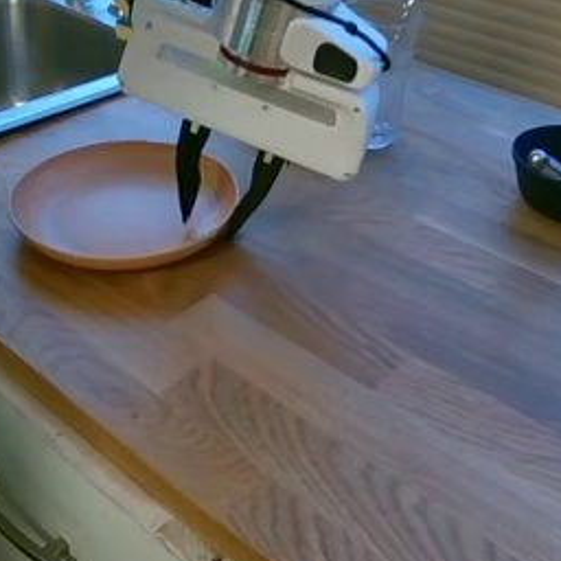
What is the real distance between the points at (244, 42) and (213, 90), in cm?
6.3
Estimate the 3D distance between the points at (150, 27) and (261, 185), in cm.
14.6
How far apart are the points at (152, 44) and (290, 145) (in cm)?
12.6
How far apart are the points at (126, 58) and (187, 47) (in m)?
0.05
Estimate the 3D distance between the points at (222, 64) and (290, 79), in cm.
5.3
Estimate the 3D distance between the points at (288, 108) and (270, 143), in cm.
3.1
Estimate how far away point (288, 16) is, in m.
0.56
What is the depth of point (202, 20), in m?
0.62
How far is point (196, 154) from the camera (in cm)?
67.4
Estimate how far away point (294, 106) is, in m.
0.62
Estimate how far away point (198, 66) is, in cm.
63.3
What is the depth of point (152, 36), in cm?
63.2
